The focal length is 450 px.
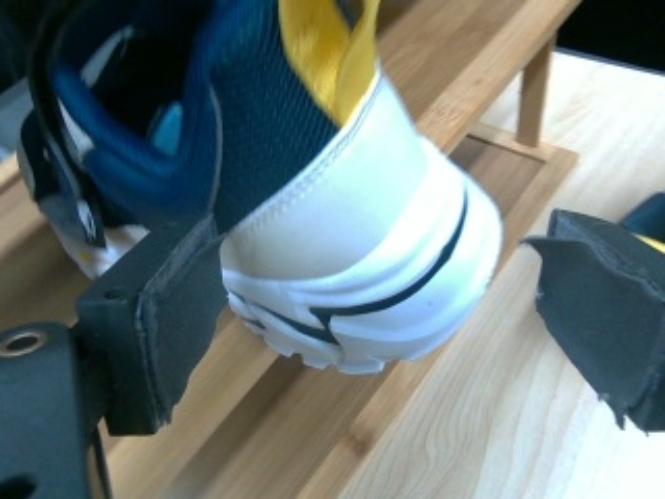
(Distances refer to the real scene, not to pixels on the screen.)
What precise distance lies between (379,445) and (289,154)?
0.249 m

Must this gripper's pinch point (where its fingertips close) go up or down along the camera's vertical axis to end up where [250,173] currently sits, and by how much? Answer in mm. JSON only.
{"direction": "up", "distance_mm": 30}

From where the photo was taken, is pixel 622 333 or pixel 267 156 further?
pixel 267 156

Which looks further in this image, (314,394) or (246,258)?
(314,394)

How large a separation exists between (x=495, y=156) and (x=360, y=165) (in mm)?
332

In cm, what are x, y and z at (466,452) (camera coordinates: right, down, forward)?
(8.9, 13.5, 29.6)

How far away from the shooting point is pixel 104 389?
7.0 cm

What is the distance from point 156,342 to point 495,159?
406 mm

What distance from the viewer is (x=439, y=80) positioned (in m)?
0.221

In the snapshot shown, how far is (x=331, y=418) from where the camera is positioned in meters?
0.328

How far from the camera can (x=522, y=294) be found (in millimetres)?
345

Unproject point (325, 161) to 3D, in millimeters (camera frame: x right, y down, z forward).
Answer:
(-2, -25, 130)

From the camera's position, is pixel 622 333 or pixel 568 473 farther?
pixel 568 473

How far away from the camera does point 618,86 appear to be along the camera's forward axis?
1.434 feet

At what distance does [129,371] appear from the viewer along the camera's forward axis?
0.234ft

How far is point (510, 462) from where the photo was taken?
286 millimetres

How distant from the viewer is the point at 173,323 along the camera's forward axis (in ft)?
0.265

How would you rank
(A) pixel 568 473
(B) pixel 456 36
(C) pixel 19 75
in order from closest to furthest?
1. (B) pixel 456 36
2. (A) pixel 568 473
3. (C) pixel 19 75

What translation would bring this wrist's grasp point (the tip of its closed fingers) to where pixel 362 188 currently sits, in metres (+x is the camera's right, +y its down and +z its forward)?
(-0.005, -0.026, 0.022)

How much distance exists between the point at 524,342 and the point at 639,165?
0.198 m

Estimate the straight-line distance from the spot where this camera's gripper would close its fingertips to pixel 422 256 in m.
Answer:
0.035

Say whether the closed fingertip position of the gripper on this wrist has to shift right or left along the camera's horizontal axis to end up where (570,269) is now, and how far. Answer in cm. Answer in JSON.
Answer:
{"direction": "right", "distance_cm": 3.6}

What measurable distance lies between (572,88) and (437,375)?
33.2 cm

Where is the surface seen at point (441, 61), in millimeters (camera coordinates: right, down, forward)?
(56, -97, 230)

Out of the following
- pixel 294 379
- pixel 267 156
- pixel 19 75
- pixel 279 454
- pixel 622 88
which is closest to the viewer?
pixel 267 156

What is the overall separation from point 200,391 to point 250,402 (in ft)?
0.665

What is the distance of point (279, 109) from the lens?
12.5 centimetres
